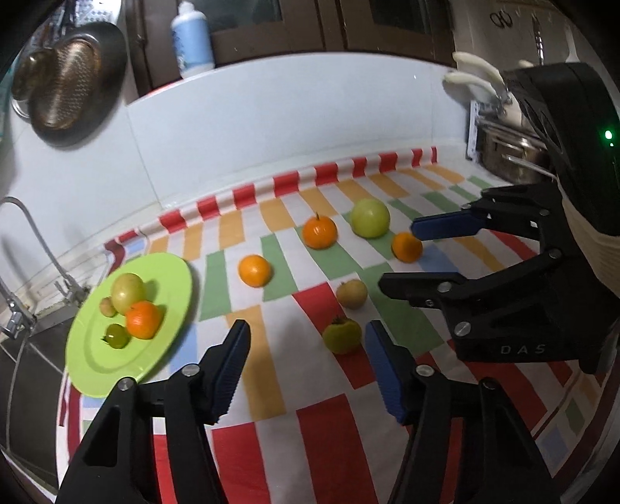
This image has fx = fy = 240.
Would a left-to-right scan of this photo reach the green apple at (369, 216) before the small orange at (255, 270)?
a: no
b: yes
a
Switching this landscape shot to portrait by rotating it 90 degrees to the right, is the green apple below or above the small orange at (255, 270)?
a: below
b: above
a
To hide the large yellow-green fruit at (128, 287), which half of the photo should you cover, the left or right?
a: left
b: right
a
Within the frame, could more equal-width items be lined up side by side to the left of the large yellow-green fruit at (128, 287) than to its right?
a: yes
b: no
b
